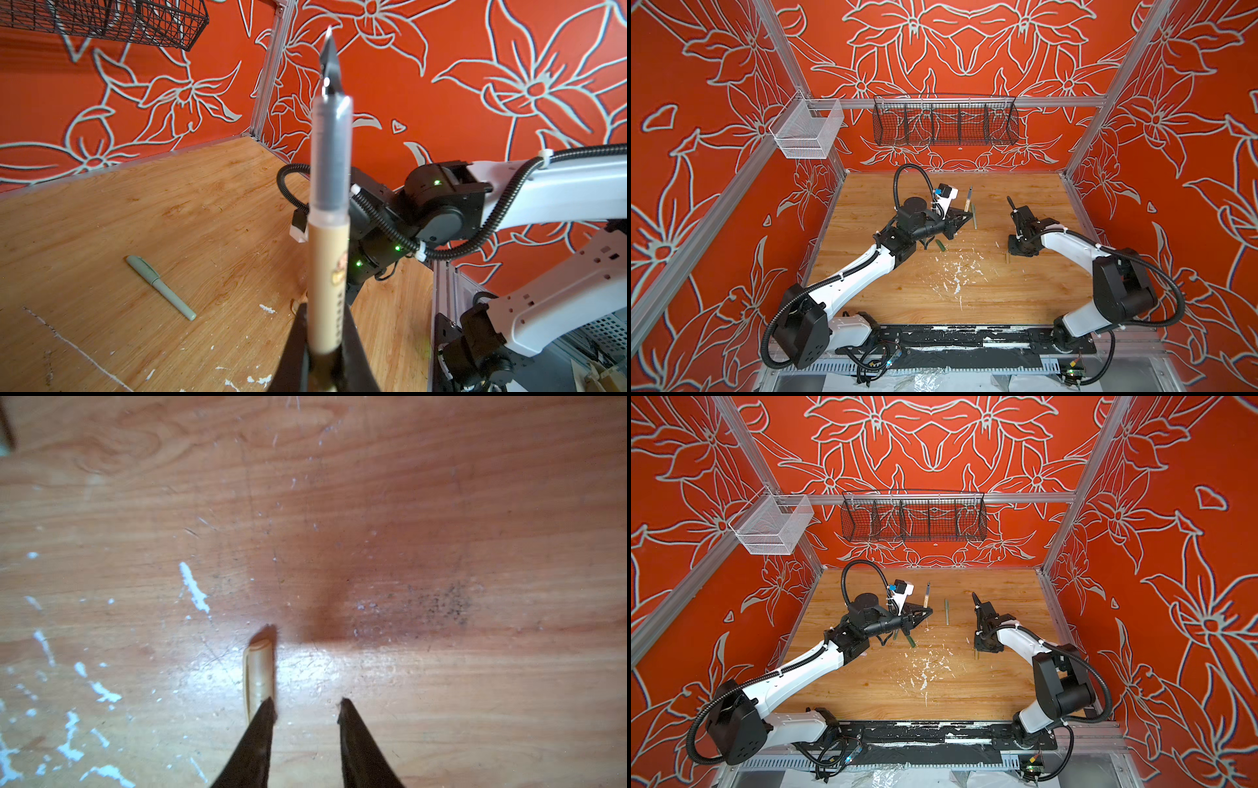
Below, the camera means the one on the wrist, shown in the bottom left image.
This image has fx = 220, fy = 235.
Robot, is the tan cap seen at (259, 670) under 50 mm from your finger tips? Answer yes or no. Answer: Yes.
